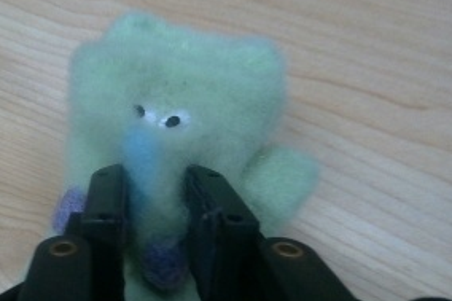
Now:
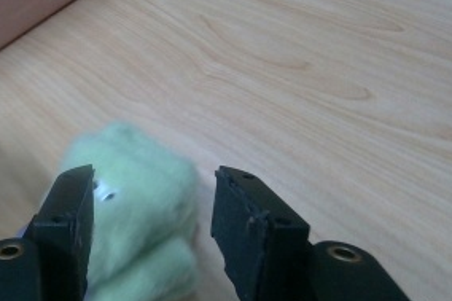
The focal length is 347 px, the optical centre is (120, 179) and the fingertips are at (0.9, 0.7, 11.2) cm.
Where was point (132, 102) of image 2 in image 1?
[91, 0]
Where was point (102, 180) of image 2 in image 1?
[151, 103]
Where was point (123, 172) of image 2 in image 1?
[182, 82]
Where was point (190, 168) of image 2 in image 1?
[273, 50]
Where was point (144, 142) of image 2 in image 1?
[173, 33]
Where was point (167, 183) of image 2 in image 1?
[257, 81]
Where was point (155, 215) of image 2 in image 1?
[253, 134]
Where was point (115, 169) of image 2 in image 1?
[167, 80]
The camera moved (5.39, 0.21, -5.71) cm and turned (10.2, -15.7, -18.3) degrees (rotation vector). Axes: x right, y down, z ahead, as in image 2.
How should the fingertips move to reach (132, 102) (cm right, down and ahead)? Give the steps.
In image 1: (91, 0)
Lens distortion: small
With the camera's turn undone = (91, 0) rotated by (-10.2, 15.7, 18.3) degrees = (231, 82)
Shift in x = 231 - 132 = 99 px
Pixels from centre = 231 - 120 = 111 px
Depth = (focal length * move right - pixels from centre * move ahead) / shift = (347 * 5.39 - 111 * (-5.71)) / 99 = (1870.33 - (-633.81)) / 99 = 2504.14 / 99 = 25.3 cm
Right of the camera = (x - centre x) * depth / focal length = (132 - 120) * 25.3 / 347 = 0.9 cm
Down from the camera = (y - centre y) * depth / focal length = (102 - 179) * 25.3 / 347 = -5.6 cm
From the fingertips = (right, down, depth) - fingertips = (0.9, -5.6, 25.3) - (0.9, 0.7, 11.2) = (0.0, -6.3, 14.1) cm
Would the fingertips close on that exact spot? no
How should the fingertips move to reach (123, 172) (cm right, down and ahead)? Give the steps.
In image 1: (182, 82)
Lens distortion: small
With the camera's turn undone = (182, 82) rotated by (-10.2, 15.7, 18.3) degrees = (304, 181)
Shift in x = 304 - 123 = 181 px
Pixels from centre = 304 - 120 = 184 px
Depth = (focal length * move right - pixels from centre * move ahead) / shift = (347 * 5.39 - 184 * (-5.71)) / 181 = (1870.33 - (-1050.64)) / 181 = 2920.97 / 181 = 16.1 cm
Right of the camera = (x - centre x) * depth / focal length = (123 - 120) * 16.1 / 347 = 0.1 cm
Down from the camera = (y - centre y) * depth / focal length = (172 - 179) * 16.1 / 347 = -0.3 cm
From the fingertips = (right, down, depth) - fingertips = (0.1, -0.3, 16.1) - (0.9, 0.7, 11.2) = (-0.8, -1.0, 4.9) cm
Would the fingertips close on that exact spot? no
